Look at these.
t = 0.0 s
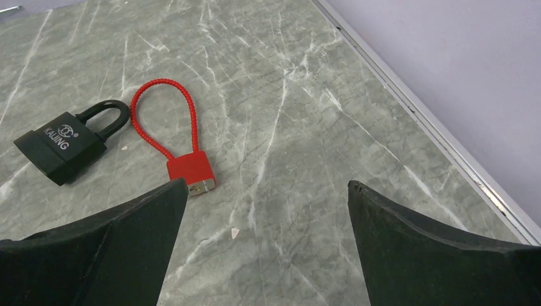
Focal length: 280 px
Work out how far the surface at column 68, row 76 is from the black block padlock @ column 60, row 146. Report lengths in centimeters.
12.5

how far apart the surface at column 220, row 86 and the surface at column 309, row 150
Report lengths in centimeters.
12.1

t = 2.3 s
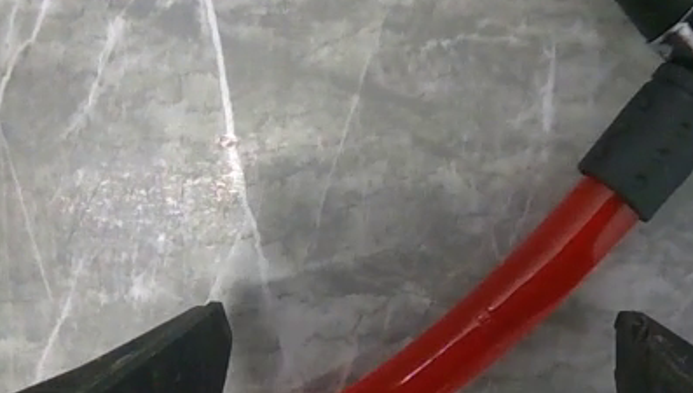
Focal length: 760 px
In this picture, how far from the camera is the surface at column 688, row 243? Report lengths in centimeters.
14.9

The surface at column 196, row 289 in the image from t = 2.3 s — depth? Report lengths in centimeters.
16.3

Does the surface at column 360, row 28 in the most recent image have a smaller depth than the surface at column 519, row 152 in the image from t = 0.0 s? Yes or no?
Yes

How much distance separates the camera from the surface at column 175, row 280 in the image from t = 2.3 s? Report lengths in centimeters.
16.3

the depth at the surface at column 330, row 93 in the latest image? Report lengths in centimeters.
15.6

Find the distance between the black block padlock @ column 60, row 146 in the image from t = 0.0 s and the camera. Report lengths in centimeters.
22.8

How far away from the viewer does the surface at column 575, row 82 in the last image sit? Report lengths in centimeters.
14.9

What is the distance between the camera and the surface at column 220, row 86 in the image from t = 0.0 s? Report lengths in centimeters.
29.6

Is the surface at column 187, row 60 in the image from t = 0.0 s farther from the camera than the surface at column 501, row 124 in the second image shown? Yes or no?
Yes

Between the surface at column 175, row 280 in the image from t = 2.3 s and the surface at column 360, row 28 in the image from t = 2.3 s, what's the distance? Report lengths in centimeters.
6.4

